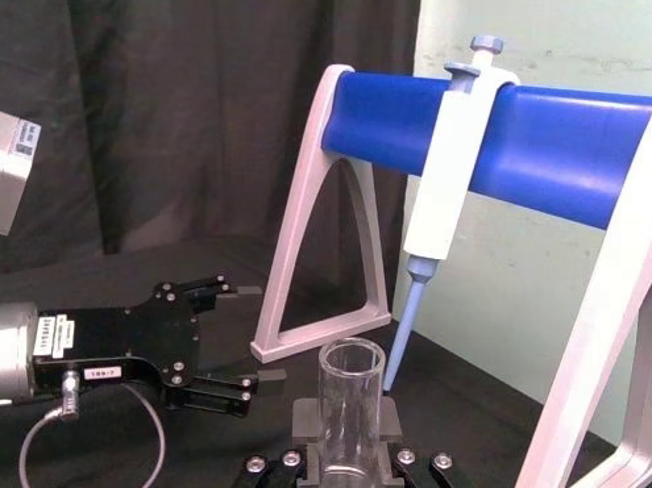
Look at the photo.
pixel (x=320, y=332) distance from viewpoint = 54.7 centimetres.
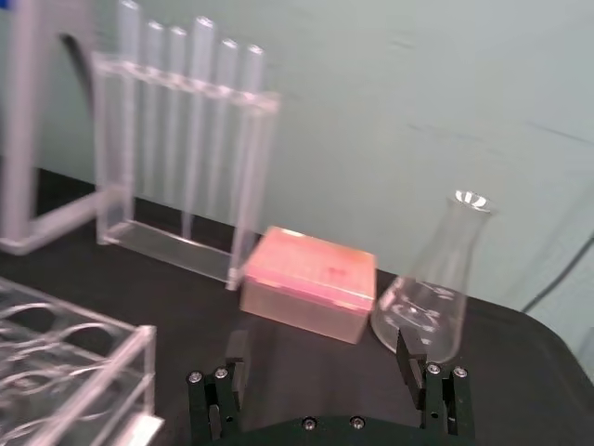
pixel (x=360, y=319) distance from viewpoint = 31.9 centimetres.
